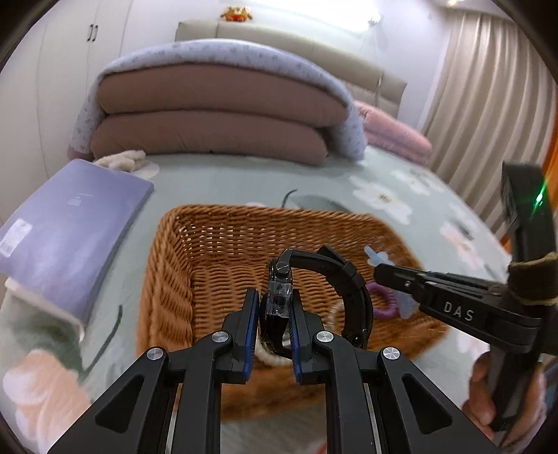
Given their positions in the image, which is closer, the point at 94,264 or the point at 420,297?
the point at 420,297

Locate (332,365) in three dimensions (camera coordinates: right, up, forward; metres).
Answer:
(0.019, -0.042, 0.061)

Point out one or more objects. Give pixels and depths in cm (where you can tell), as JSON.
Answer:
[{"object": "blue blanket", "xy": [216, 115], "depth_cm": 40.8}, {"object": "black wristwatch", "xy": [348, 286], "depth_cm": 12.1}, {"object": "wicker basket", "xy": [174, 279], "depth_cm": 16.8}, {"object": "lavender book", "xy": [66, 233]}]

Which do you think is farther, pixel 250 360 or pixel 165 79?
pixel 165 79

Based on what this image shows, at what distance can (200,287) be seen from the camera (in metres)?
0.201

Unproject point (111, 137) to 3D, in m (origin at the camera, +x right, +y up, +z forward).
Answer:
(-0.372, 0.230, 0.344)

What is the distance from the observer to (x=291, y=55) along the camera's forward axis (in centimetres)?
37.0

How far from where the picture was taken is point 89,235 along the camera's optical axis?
187mm

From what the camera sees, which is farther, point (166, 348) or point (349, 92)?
point (349, 92)

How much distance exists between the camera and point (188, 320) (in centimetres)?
16.8

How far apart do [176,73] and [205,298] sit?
440mm

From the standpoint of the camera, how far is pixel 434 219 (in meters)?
0.518

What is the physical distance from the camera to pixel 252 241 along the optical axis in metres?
0.236

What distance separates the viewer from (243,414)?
94 millimetres

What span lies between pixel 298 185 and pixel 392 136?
999 millimetres

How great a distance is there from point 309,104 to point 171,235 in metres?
0.456

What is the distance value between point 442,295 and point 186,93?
0.510 metres

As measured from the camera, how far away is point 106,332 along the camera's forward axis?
14.5 cm
